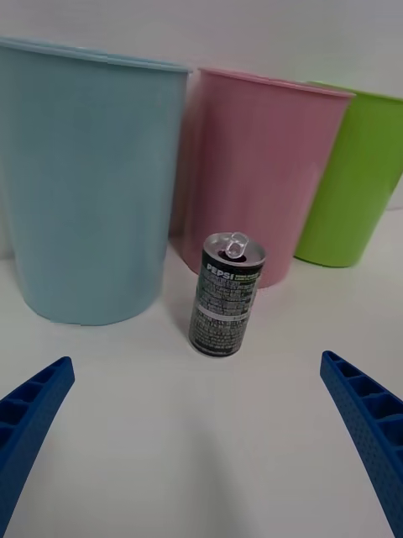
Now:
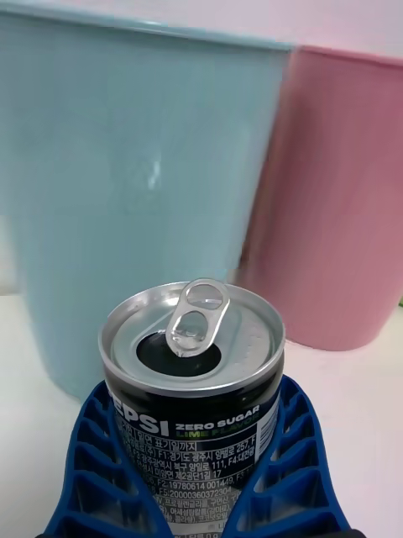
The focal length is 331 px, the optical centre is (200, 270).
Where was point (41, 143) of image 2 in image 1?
[39, 120]
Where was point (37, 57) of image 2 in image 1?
[39, 72]
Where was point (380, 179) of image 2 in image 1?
[259, 153]
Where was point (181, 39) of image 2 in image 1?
[117, 64]
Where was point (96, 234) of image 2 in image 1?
[72, 178]
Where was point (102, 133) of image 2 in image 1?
[75, 113]
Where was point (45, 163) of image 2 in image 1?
[41, 133]
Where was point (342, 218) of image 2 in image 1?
[240, 182]
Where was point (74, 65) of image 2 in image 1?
[60, 76]
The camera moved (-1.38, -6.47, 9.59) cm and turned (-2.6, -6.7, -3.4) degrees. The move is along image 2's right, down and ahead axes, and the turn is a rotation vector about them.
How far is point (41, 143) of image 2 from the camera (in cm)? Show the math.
Same point in image 1: (39, 120)
Lens distortion: small
With the camera's turn undone = (39, 120) rotated by (2.6, 6.7, 3.4) degrees = (91, 101)
Parallax in x = 91 - 41 = 50 px
Pixels from centre = 91 - 200 = -109 px
Depth = (focal length * move right - pixels from centre * move ahead) / parallax = (331 * (-1.38) - (-109) * 9.59) / 50 = (-456.78 - (-1045.31)) / 50 = 588.53 / 50 = 11.8 cm
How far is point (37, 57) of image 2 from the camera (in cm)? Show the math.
Same point in image 1: (39, 72)
Lens distortion: small
With the camera's turn undone = (39, 72) rotated by (2.6, 6.7, 3.4) degrees = (93, 53)
Parallax in x = 93 - 37 = 56 px
Pixels from centre = 93 - 200 = -107 px
Depth = (focal length * move right - pixels from centre * move ahead) / parallax = (331 * (-1.38) - (-107) * 9.59) / 56 = (-456.78 - (-1026.13)) / 56 = 569.35 / 56 = 10.2 cm
